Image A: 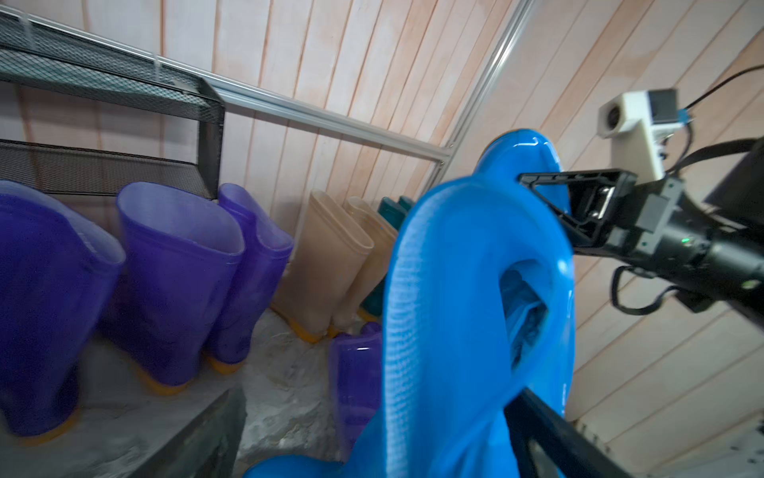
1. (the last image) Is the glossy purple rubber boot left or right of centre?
left
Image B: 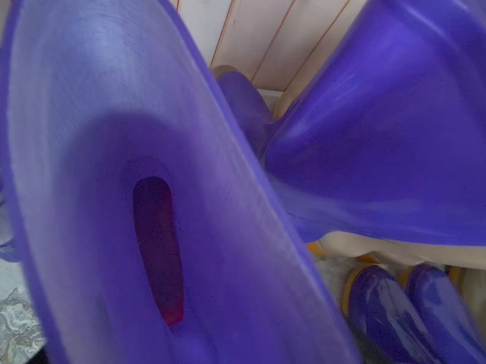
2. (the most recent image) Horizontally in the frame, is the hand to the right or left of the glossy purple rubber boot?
left
